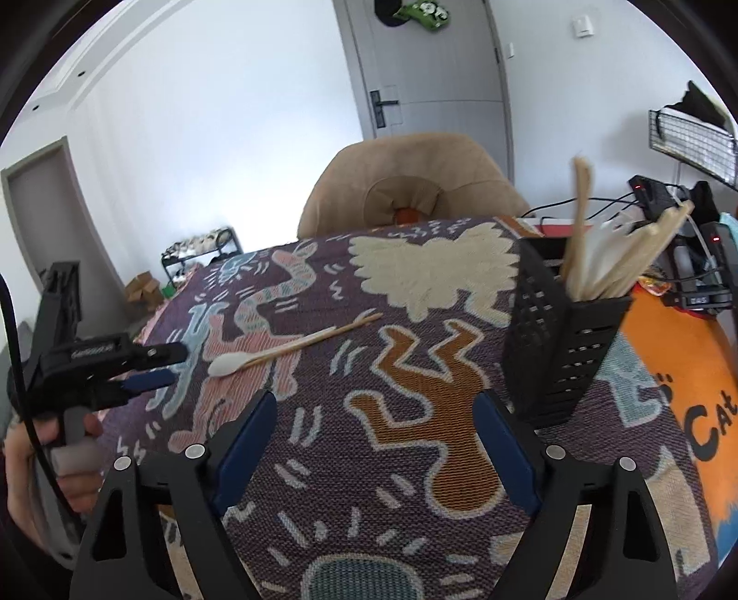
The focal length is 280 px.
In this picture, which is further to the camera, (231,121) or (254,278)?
(231,121)

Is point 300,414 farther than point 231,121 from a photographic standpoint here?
No

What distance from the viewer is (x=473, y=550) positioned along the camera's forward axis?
125mm

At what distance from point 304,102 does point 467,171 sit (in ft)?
4.242

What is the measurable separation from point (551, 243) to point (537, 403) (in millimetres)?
106

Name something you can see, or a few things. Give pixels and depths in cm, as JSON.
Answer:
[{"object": "black utensil holder", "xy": [560, 341], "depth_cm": 12.4}]

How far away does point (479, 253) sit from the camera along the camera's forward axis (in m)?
0.386

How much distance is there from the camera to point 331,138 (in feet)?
4.602

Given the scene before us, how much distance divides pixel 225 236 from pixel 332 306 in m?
1.720

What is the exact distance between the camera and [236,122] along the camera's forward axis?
1.297 metres

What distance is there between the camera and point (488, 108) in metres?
1.209

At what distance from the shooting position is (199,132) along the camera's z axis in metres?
1.303

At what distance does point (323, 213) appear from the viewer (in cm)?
66.5

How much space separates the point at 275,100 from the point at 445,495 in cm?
185.6

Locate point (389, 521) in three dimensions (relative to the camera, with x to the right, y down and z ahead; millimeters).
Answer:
(10, 135, 154)

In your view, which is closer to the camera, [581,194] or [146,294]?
[581,194]

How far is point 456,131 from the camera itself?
132.9cm

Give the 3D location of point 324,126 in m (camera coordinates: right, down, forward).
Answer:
(-0.282, -1.101, 1.350)
